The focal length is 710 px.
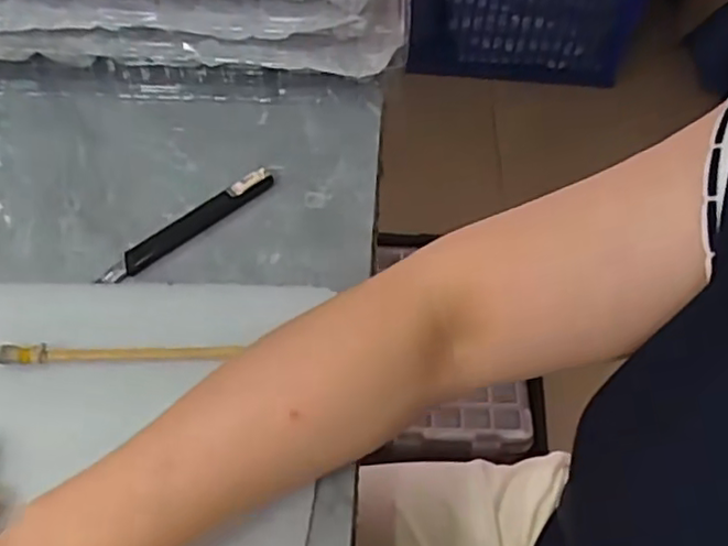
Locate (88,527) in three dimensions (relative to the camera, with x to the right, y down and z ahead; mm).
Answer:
(-109, 101, 281)

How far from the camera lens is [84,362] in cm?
40.9

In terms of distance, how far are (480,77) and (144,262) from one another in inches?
65.72

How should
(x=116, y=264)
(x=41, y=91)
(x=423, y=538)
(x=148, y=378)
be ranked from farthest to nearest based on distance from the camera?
(x=41, y=91)
(x=423, y=538)
(x=116, y=264)
(x=148, y=378)

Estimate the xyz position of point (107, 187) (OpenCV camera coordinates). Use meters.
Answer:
(-0.185, -0.062, 0.512)

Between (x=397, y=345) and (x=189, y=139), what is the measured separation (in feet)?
1.03

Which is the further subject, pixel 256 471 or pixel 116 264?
pixel 116 264

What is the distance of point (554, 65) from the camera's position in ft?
6.80

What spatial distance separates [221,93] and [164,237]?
0.531 ft

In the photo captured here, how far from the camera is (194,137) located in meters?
0.55

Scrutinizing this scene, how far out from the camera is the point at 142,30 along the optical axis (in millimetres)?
543

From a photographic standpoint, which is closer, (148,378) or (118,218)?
(148,378)

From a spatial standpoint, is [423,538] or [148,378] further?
[423,538]

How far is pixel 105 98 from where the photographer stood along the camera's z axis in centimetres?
57.8

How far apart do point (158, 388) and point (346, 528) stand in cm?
13.6

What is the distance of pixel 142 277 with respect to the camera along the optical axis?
45.5 centimetres

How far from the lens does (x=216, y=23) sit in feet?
1.75

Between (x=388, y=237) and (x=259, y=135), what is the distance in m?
0.85

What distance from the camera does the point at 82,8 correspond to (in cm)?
53.5

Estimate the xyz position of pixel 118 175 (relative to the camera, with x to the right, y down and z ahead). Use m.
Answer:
(-0.179, -0.071, 0.518)

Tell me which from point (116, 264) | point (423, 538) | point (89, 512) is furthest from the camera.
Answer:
point (423, 538)

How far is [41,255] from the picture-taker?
470 mm

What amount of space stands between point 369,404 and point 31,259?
0.28m
